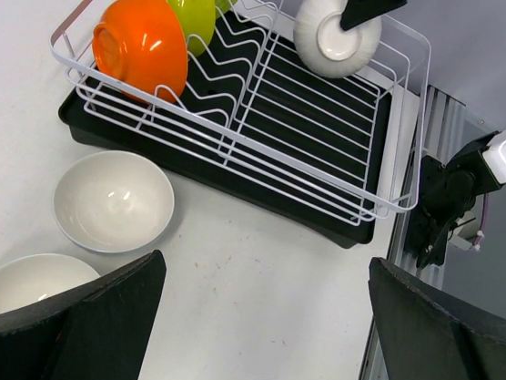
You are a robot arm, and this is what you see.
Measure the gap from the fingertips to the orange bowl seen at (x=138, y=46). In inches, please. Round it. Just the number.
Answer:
12
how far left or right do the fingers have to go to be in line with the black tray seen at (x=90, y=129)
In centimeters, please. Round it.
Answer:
left by 22
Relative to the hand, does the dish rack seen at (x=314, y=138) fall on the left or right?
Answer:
right
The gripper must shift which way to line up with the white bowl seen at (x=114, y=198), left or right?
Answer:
left
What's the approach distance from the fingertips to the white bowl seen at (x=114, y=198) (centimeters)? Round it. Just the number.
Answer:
19
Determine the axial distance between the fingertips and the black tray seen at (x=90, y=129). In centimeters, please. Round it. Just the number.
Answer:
26
